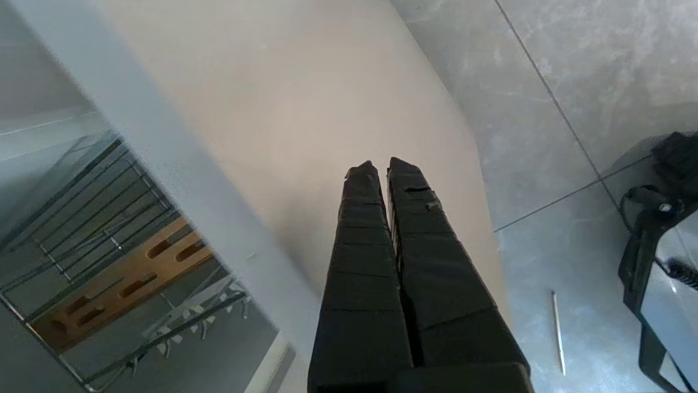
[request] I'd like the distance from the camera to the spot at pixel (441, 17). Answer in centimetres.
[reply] It's roughly 77.7cm from the lens.
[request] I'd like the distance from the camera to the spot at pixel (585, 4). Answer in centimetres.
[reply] It's roughly 72.0cm from the lens.
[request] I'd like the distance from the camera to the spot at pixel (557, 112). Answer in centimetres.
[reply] It's roughly 79.7cm from the lens.
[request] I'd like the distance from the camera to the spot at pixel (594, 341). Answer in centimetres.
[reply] It's roughly 97.7cm from the lens.
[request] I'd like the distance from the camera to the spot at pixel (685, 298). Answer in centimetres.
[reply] It's roughly 61.0cm from the lens.
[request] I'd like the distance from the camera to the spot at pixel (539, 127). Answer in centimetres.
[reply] It's roughly 81.4cm from the lens.
